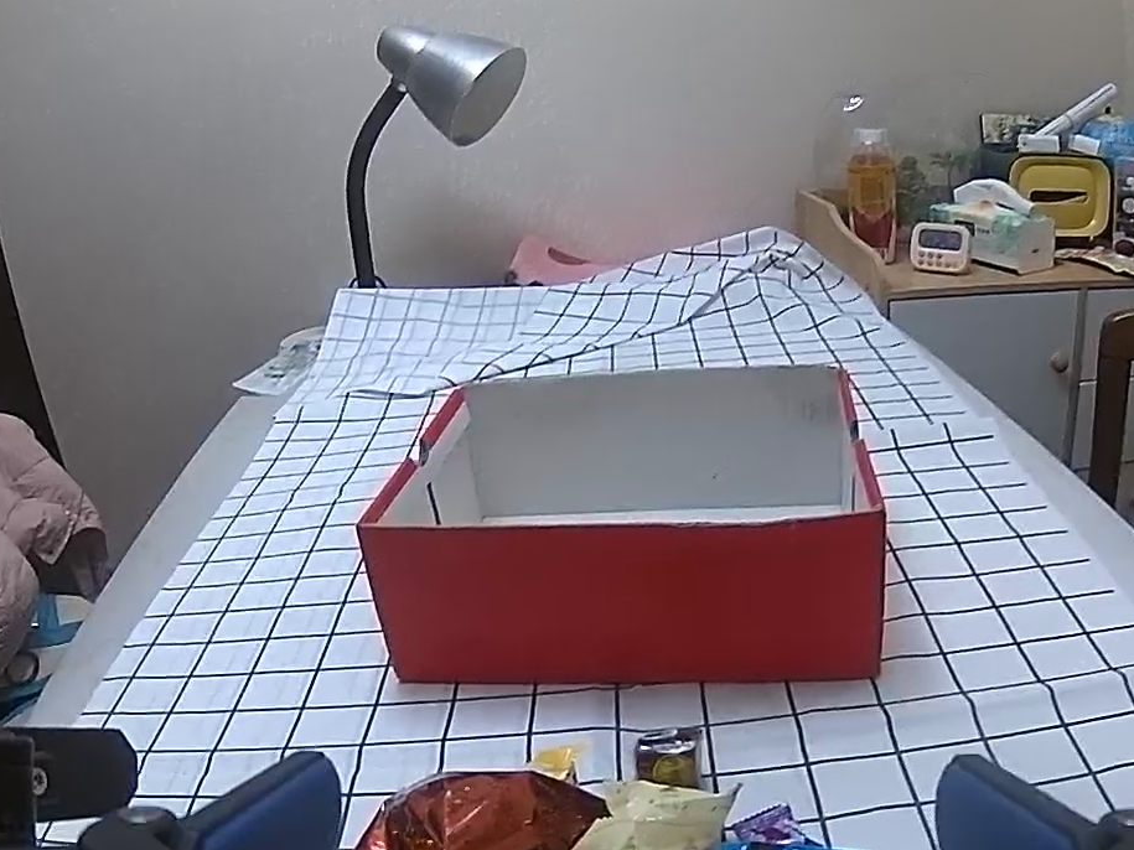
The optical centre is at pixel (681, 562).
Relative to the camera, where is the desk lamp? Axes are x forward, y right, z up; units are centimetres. (94.9, -21.4, 53.2)
